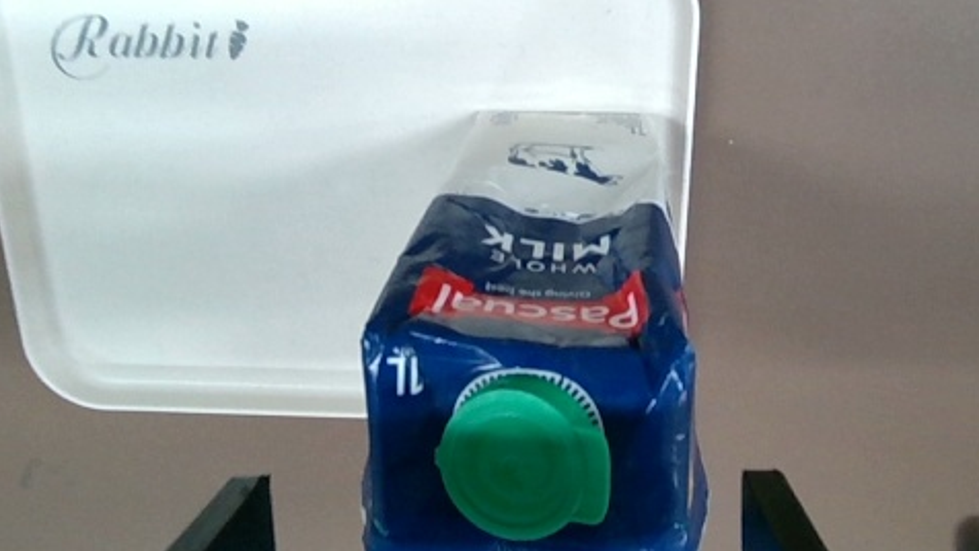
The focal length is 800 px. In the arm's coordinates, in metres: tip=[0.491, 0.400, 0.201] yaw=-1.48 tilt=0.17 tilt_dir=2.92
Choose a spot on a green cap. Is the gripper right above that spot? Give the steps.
Green cap: pixel (525, 451)
Spot straight below the gripper: (508, 486)
Offset right in the picture ≈ 0.004 m
Offset up in the picture ≈ 0.012 m
Picture right, in the arm's axes = (cos(yaw), sin(yaw)) = (cos(-1.48), sin(-1.48)) = (0.091, -0.996)
Picture up, in the arm's axes = (-sin(yaw), cos(yaw)) = (0.996, 0.091)
Move = offset right * picture right + offset up * picture up = 0.004 * (0.091, -0.996) + 0.012 * (0.996, 0.091) = (0.012, -0.003) m
New position = tip + move = (0.491, 0.400) + (0.012, -0.003) = (0.503, 0.397) m
Length of the move = sqrt(0.012^2 + (-0.003)^2) = 0.012 m
Lined up (within 0.02 m)? 0.012 < 0.02, so yes
